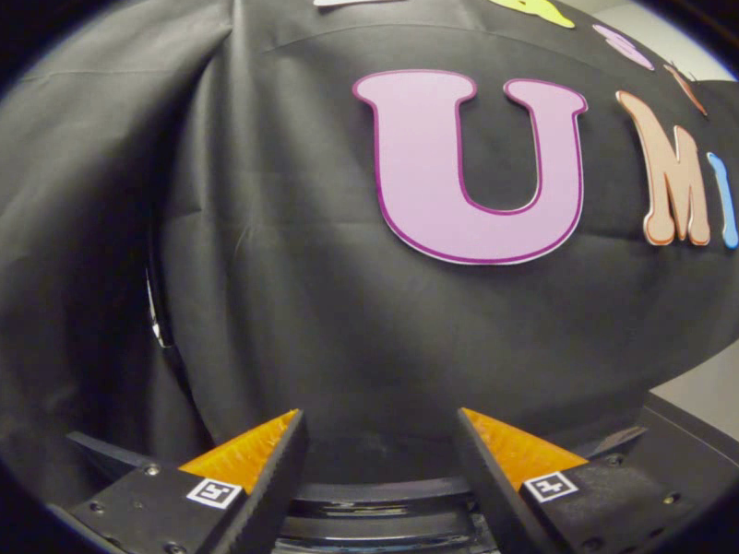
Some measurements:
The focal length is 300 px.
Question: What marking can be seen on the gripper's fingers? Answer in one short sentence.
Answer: Each finger has a square black-and-white marker on it.

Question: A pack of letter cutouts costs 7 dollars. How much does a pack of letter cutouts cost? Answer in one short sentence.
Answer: A pack of letter cutouts costs 7 dollars.

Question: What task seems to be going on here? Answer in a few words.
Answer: Possibly handling or viewing letter cutouts

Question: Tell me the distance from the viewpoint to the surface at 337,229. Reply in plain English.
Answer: From the lens, the surface at 337,229 is about 31.2 cm away.

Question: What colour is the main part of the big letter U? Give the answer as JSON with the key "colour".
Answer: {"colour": "light purple"}

